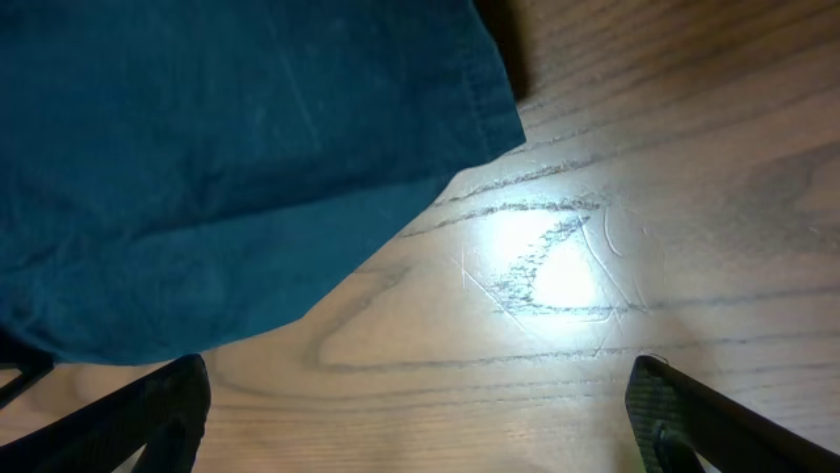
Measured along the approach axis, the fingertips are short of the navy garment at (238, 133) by 115 mm.
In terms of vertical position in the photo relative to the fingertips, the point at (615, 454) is further down.
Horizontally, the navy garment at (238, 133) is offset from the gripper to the left.
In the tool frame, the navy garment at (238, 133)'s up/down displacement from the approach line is 34 mm up.
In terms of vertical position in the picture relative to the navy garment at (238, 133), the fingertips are further down.
